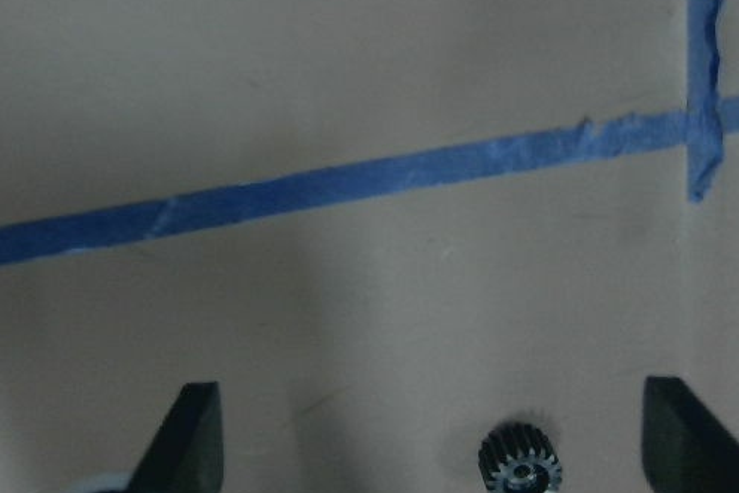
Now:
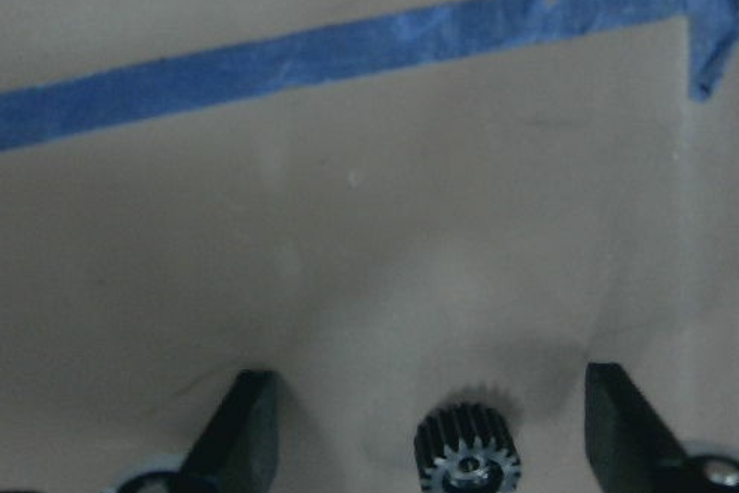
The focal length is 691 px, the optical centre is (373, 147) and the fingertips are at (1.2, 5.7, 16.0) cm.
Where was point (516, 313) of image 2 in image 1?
[559, 355]
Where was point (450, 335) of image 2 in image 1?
[510, 371]
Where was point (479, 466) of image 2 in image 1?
[529, 473]
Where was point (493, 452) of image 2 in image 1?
[543, 460]
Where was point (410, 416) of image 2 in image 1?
[476, 434]
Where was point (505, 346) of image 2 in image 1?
[550, 380]
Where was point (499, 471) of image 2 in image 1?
[546, 476]
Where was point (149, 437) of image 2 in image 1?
[282, 445]
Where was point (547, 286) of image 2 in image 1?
[583, 335]
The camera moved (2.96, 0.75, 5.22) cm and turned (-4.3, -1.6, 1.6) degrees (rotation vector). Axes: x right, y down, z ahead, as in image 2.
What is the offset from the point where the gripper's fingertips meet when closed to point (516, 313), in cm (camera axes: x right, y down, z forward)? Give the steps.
In image 1: (559, 355)
Lens distortion: small
With the camera's turn undone = (559, 355) rotated by (4.3, 1.6, -1.6) degrees = (581, 296)
Shift in x = 581 - 516 = 65 px
Pixels from centre = 581 - 373 = 208 px
Depth = (focal length * move right - pixels from centre * move ahead) / shift = (691 * 2.96 - 208 * 5.22) / 65 = (2045.36 - 1085.76) / 65 = 959.6 / 65 = 14.8 cm
Right of the camera = (x - centre x) * depth / focal length = (516 - 373) * 14.8 / 691 = 3.1 cm
Down from the camera = (y - centre y) * depth / focal length = (313 - 147) * 14.8 / 691 = 3.6 cm
Offset = (right, down, depth) - fingertips = (3.1, 3.6, 14.8) - (1.2, 5.7, 16.0) = (1.9, -2.1, -1.2) cm
Between the fingers? no
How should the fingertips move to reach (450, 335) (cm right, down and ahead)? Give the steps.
In image 1: (510, 371)
Lens distortion: small
With the camera's turn undone = (510, 371) rotated by (4.3, 1.6, -1.6) degrees = (532, 312)
Shift in x = 532 - 450 = 82 px
Pixels from centre = 532 - 373 = 159 px
Depth = (focal length * move right - pixels from centre * move ahead) / shift = (691 * 2.96 - 159 * 5.22) / 82 = (2045.36 - 829.98) / 82 = 1215.38 / 82 = 14.8 cm
Right of the camera = (x - centre x) * depth / focal length = (450 - 373) * 14.8 / 691 = 1.6 cm
Down from the camera = (y - centre y) * depth / focal length = (335 - 147) * 14.8 / 691 = 4.0 cm
Offset = (right, down, depth) - fingertips = (1.6, 4.0, 14.8) - (1.2, 5.7, 16.0) = (0.4, -1.7, -1.2) cm
Between the fingers? maybe
